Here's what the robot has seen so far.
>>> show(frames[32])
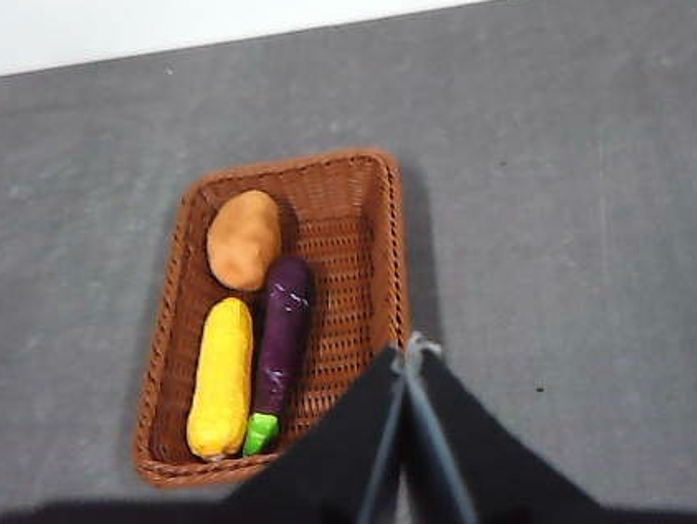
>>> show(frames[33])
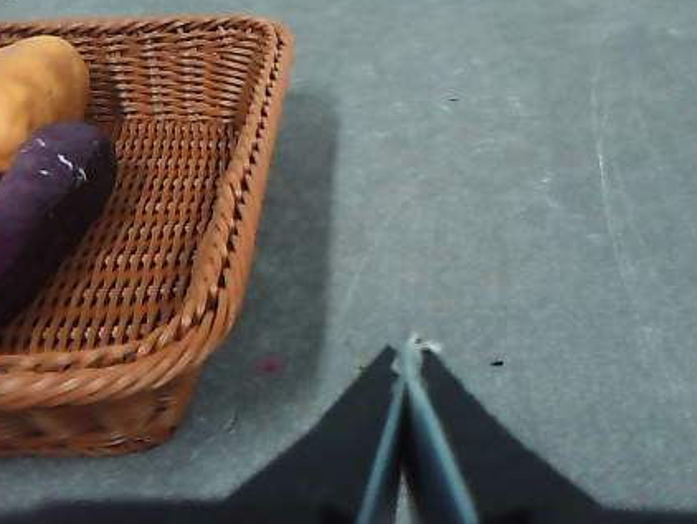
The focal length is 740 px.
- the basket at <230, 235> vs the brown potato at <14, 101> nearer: basket
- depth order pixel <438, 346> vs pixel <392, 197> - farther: pixel <392, 197>
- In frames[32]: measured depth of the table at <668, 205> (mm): 624
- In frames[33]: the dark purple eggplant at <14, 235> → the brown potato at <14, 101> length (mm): 92
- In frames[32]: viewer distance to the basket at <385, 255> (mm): 589
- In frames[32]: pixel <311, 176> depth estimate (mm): 656
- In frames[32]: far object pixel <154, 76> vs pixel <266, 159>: pixel <154, 76>
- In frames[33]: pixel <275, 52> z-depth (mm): 386
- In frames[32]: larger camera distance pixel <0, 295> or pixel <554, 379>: pixel <0, 295>
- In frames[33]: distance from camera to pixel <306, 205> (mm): 385
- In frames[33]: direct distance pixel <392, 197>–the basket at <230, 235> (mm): 138
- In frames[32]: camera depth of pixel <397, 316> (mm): 544
